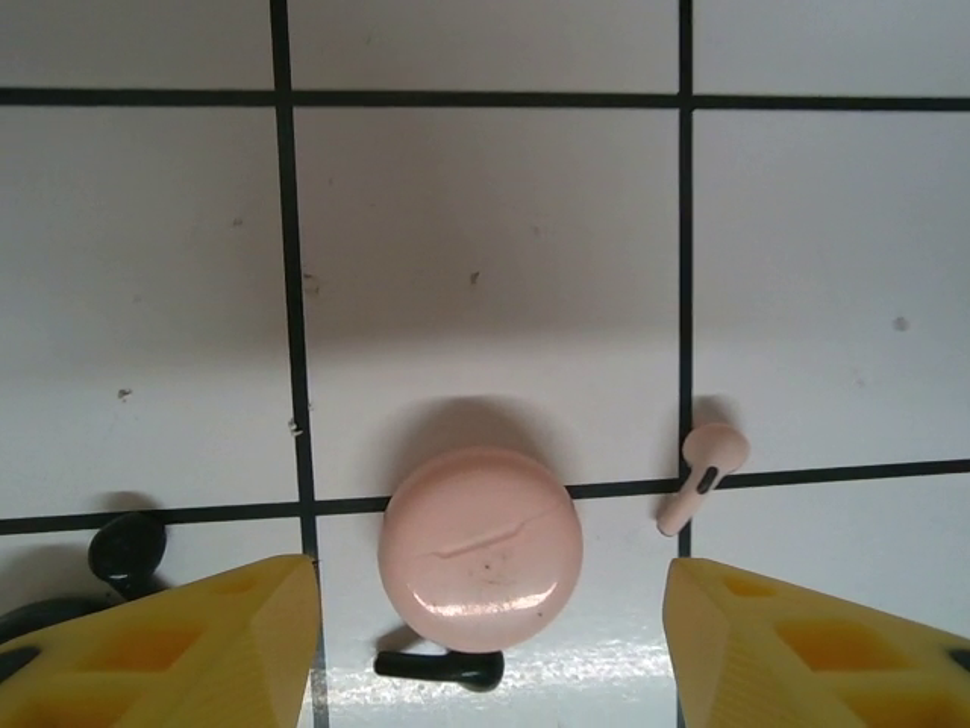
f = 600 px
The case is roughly 48 mm across.
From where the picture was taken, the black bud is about 152 mm away.
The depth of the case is 136 mm.
